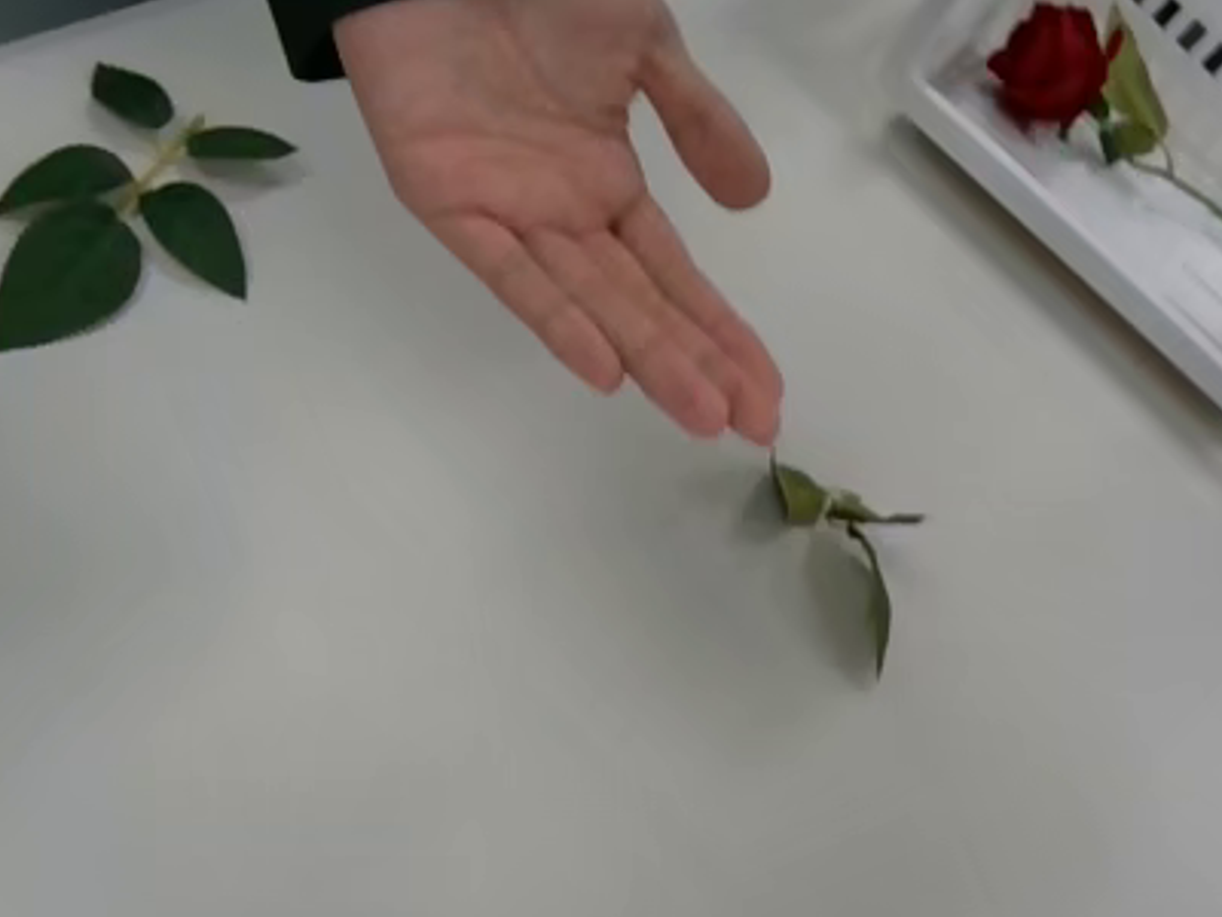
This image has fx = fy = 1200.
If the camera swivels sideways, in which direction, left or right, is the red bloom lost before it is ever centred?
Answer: Left.
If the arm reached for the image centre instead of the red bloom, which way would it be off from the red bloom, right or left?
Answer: Left.
